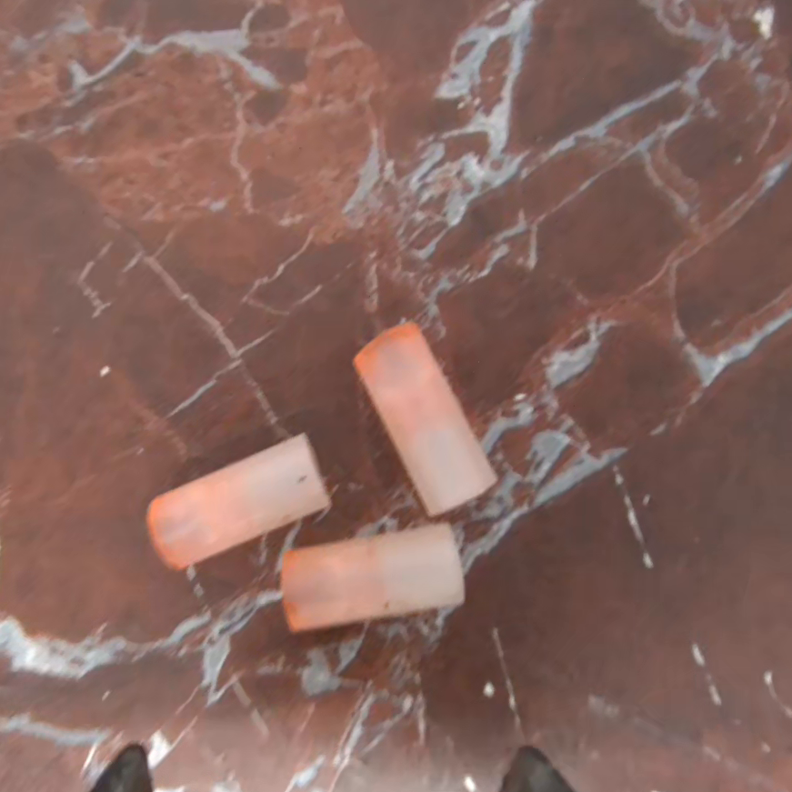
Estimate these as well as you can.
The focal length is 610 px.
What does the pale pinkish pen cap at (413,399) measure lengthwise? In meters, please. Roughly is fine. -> 0.04 m
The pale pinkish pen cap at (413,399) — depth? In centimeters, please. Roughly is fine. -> 13 cm
